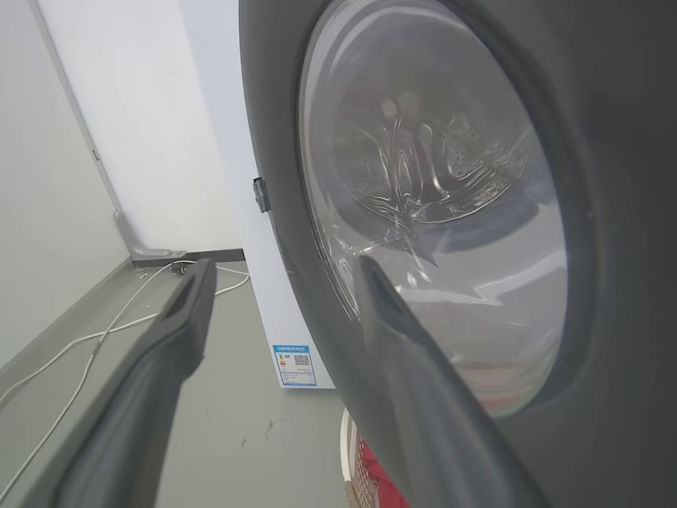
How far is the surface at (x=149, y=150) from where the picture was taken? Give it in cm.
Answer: 106.4 centimeters
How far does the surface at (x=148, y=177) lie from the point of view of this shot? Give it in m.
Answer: 1.112 meters
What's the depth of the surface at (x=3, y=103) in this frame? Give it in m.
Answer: 0.768 meters
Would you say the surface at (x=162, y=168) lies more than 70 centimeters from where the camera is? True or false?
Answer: true
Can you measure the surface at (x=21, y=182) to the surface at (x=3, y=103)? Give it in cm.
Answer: 20.5 centimeters
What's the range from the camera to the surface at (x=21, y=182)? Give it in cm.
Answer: 82.1 centimeters
